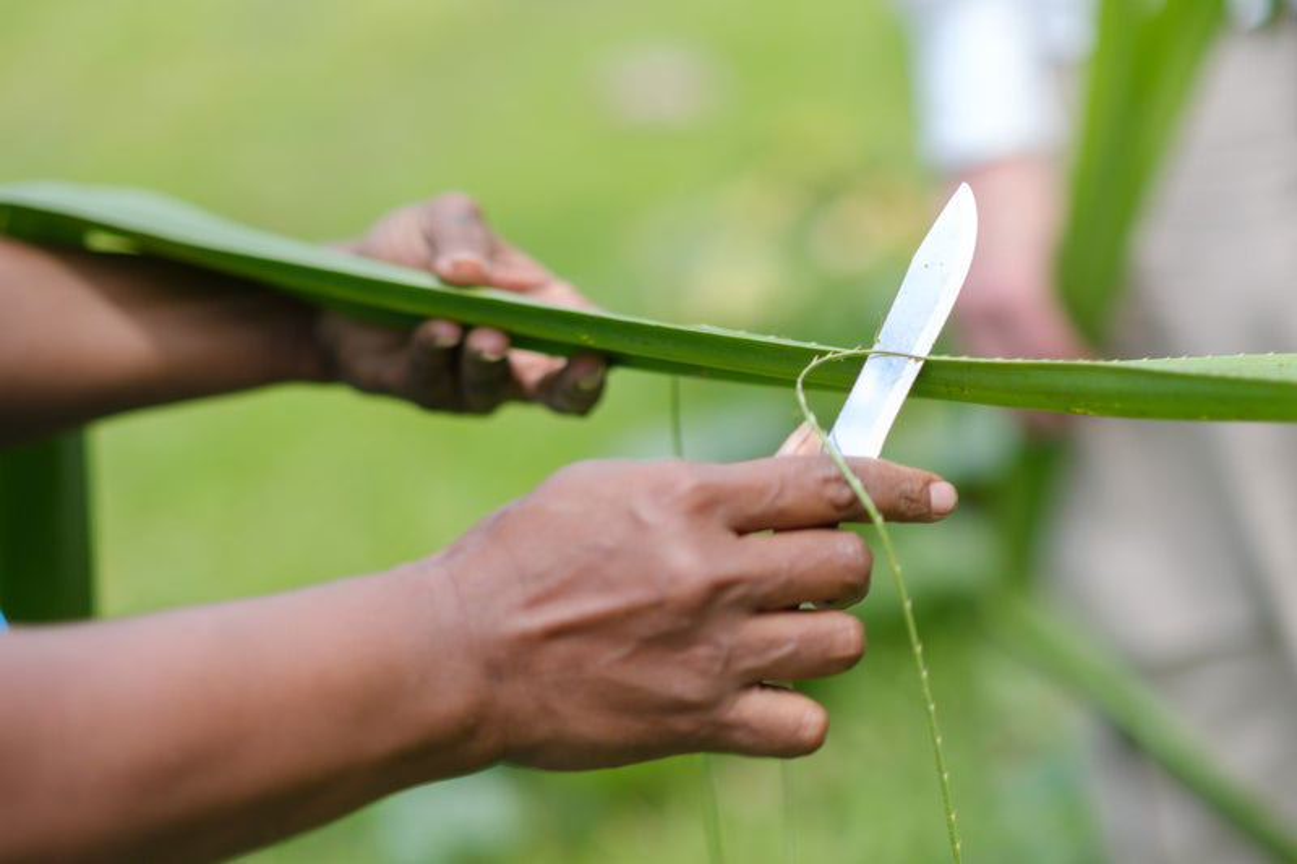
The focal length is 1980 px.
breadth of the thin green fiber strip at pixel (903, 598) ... 0.3 centimetres.
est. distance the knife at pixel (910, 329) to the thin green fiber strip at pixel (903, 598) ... 9.0 centimetres.
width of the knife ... 1.8 centimetres.
